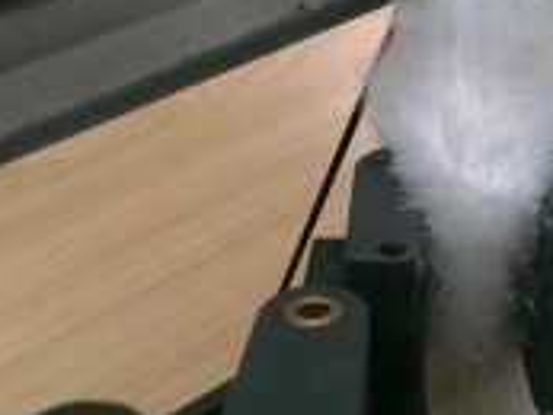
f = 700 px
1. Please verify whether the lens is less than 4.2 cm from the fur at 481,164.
no
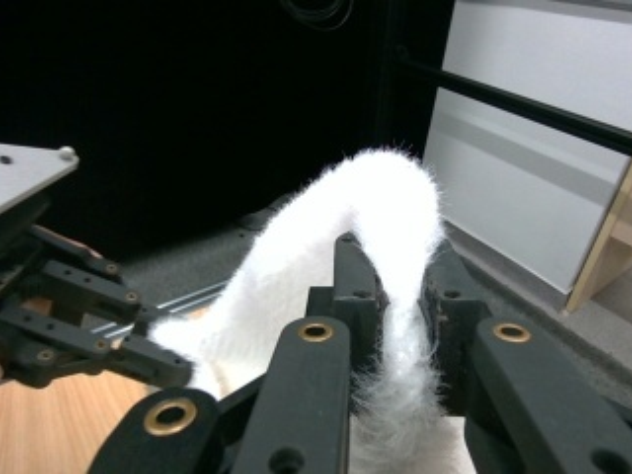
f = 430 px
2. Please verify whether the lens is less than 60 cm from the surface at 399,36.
no
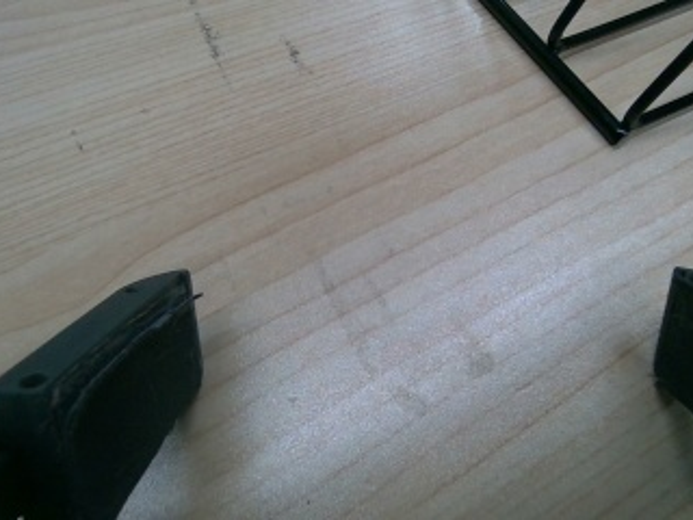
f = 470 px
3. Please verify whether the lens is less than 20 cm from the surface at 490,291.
yes
